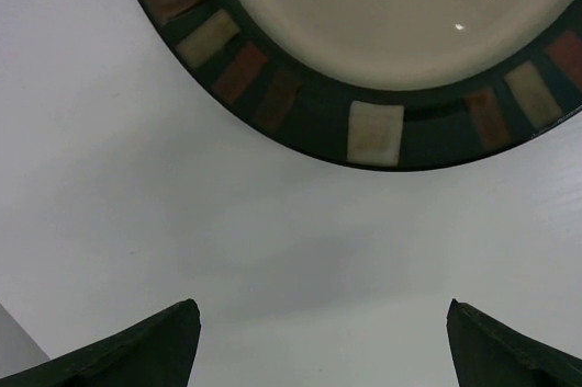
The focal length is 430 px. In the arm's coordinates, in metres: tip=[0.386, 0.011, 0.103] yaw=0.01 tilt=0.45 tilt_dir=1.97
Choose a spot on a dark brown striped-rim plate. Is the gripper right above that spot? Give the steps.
Dark brown striped-rim plate: at (467, 120)
Spot straight below the gripper: (358, 216)
Offset right in the picture ~ 0.049 m
Offset up in the picture ~ 0.054 m
Picture right, in the arm's axes = (cos(yaw), sin(yaw)) = (cos(0.01), sin(0.01)) = (1.000, 0.010)
Picture up, in the arm's axes = (-sin(yaw), cos(yaw)) = (-0.010, 1.000)
Move = offset right * picture right + offset up * picture up = 0.049 * (1.000, 0.010) + 0.054 * (-0.010, 1.000) = (0.048, 0.054) m
Target = tip + move = (0.386, 0.011) + (0.048, 0.054) = (0.434, 0.065) m
Length of the move = sqrt(0.048**2 + 0.054**2) = 0.072 m
Lined up (within 0.02 m)? 0.072 >= 0.02, so no
